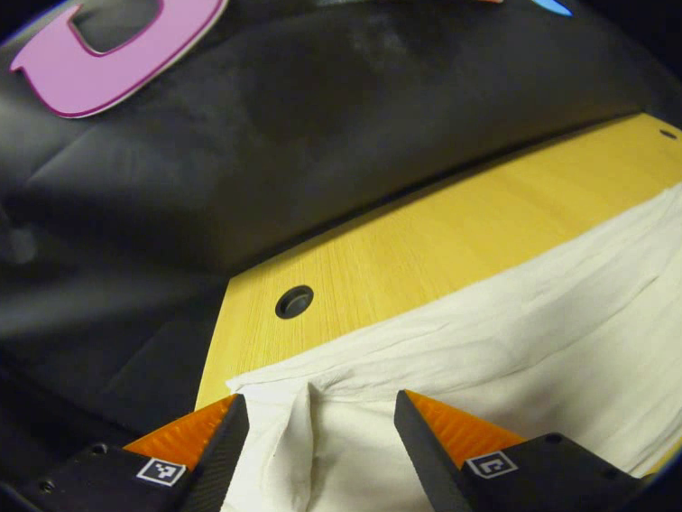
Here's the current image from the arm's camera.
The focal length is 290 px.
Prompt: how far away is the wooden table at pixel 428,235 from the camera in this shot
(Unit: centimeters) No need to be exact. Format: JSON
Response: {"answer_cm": 34}

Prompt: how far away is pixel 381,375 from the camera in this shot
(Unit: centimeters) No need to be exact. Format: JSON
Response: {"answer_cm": 20}

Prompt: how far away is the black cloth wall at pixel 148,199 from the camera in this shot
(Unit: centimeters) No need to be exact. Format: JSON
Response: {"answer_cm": 31}

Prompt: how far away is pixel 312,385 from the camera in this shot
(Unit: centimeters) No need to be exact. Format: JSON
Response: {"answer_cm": 22}

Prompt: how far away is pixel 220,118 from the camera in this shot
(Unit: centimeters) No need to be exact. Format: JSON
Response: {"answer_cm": 28}

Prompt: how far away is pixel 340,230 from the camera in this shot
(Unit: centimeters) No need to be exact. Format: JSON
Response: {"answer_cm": 44}

